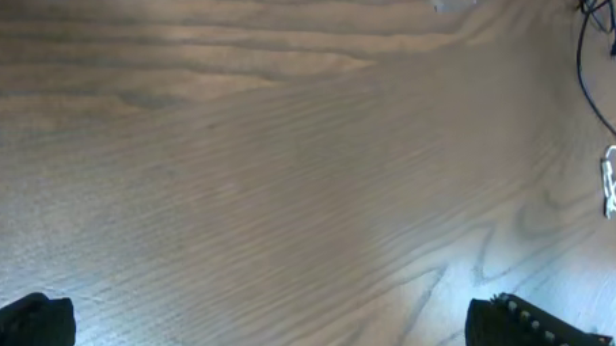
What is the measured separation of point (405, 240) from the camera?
35.9 centimetres

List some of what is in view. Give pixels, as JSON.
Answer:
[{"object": "white cable", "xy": [615, 185]}]

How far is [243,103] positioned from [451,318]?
0.859 feet

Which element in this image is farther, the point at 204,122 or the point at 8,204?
the point at 204,122

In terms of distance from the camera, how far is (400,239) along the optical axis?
35.6 cm

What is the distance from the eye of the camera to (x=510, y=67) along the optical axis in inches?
19.83

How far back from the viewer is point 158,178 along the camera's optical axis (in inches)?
9.07

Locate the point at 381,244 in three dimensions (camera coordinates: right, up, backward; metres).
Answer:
(0.055, -0.054, -0.342)

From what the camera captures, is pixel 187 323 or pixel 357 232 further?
pixel 357 232

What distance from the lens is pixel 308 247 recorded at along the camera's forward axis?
0.294m

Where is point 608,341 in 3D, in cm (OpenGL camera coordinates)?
(36.7, -20.6, -57.1)

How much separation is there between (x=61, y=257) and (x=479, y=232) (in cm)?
36.3

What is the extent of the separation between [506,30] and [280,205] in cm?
37.2

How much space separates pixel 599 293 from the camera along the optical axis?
61.2 cm

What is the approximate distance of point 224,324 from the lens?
25.0cm

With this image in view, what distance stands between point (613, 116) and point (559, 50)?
0.657 ft

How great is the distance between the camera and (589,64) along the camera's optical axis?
665 millimetres

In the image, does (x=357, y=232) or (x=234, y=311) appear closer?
(x=234, y=311)
